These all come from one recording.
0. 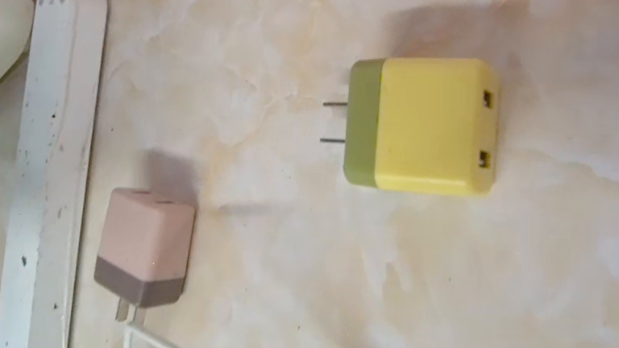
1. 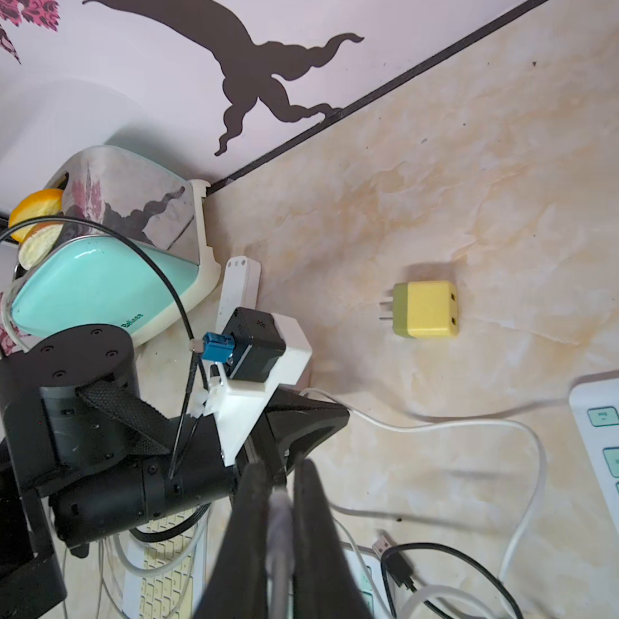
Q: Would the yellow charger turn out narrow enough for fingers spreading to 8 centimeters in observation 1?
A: Yes
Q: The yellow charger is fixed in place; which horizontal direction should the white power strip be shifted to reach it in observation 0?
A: Right
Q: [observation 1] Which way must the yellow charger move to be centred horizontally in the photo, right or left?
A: Left
